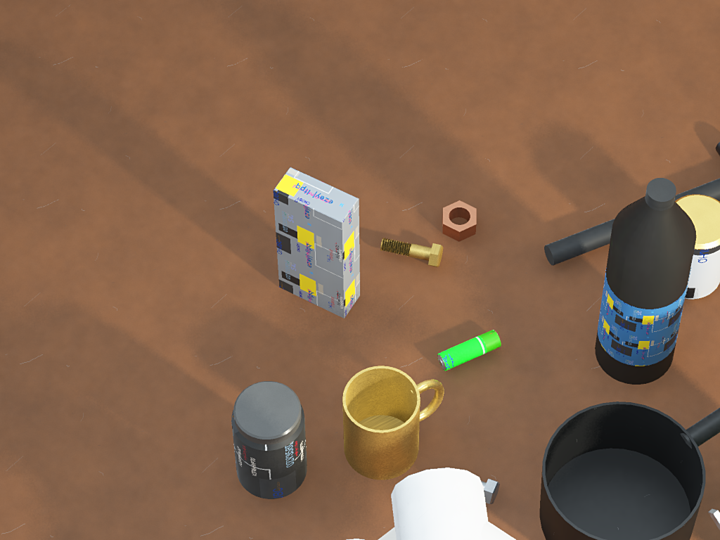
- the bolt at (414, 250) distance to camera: 9 ft
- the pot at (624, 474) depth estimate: 8 ft
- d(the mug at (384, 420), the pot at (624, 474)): 1 ft
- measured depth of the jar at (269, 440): 8 ft
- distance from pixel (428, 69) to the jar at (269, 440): 2 ft
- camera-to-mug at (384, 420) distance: 9 ft
